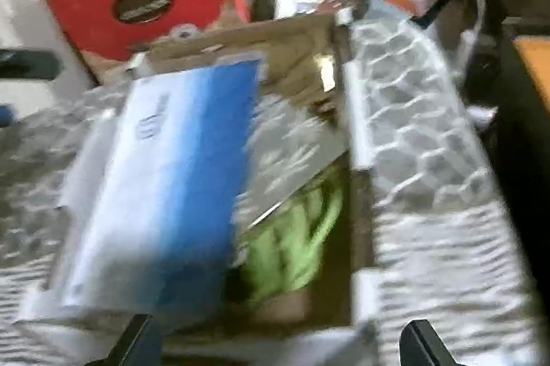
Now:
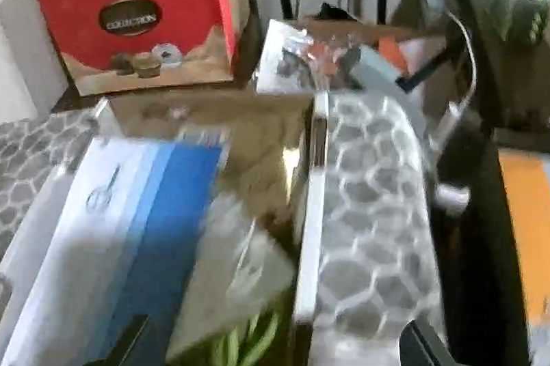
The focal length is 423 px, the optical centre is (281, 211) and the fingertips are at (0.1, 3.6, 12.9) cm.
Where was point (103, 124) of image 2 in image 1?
[141, 73]
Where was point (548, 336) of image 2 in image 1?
out of view
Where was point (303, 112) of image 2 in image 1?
[327, 28]
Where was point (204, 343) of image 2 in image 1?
[272, 225]
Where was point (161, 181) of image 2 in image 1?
[206, 98]
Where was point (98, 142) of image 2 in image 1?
[140, 81]
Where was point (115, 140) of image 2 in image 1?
[157, 76]
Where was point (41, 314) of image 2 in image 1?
[104, 234]
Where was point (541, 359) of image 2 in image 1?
out of view
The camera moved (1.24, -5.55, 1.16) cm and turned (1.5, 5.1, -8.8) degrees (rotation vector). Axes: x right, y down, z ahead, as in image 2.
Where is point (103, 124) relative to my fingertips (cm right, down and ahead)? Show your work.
Match in image 1: (141, 73)
Lens distortion: too large to triangulate
Depth by eye ≈ 30.8 cm
Right of the camera ≈ -14.0 cm
Down from the camera ≈ -6.8 cm
Offset = (right, down, depth) - fingertips = (-14.0, -6.8, 30.8) - (0.1, 3.6, 12.9) = (-14.1, -10.4, 17.9) cm
Between the fingers? no
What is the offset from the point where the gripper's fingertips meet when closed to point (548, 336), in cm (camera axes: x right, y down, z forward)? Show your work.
Match in image 1: out of view, so can't triangulate
Depth by eye ≈ 17.9 cm
Right of the camera ≈ 13.7 cm
Down from the camera ≈ 6.5 cm
Offset = (right, down, depth) - fingertips = (13.7, 6.5, 17.9) - (0.1, 3.6, 12.9) = (13.6, 2.9, 5.0) cm
Between the fingers? no
